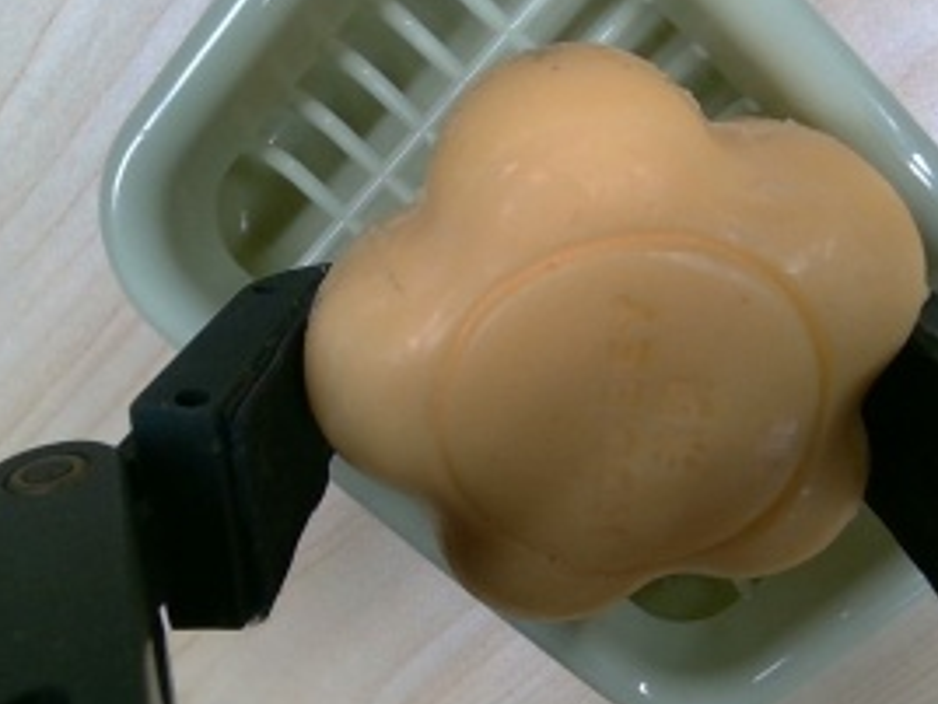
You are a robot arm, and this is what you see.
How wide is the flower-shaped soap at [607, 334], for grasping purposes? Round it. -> 6 centimetres
